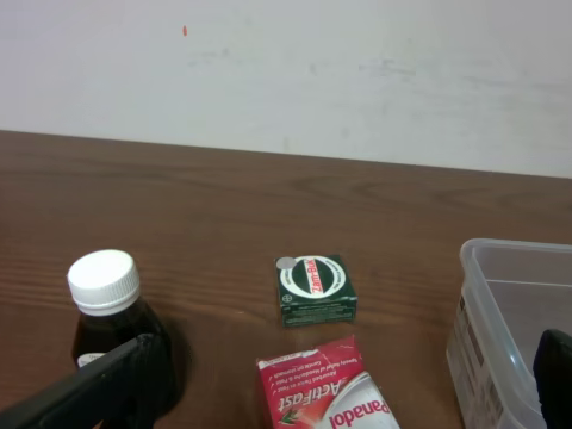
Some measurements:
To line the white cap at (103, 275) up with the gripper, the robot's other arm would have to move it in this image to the right.
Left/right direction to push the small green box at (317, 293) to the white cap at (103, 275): left.
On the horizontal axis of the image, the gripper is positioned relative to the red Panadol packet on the right.
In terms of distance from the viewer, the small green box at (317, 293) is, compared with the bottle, farther.
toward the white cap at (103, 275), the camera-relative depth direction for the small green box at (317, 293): closer
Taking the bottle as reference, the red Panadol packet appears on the right side in the photo.
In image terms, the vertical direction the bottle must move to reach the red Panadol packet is down.
